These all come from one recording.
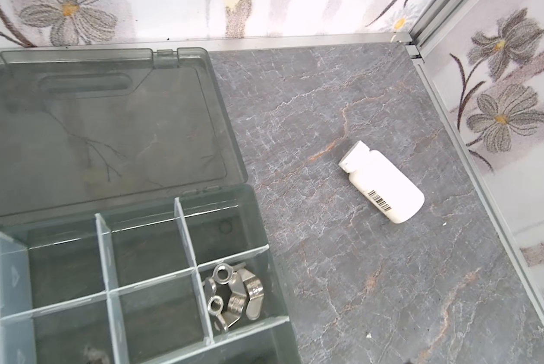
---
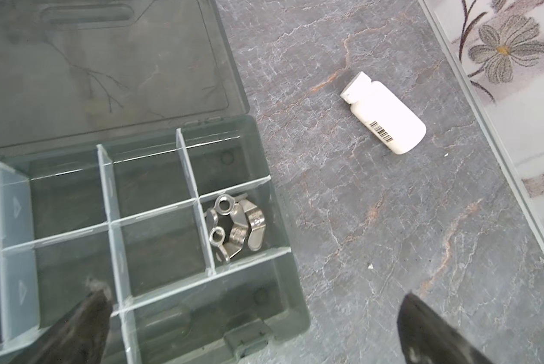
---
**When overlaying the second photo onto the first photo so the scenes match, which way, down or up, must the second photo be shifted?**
down

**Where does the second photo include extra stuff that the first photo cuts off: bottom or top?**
bottom

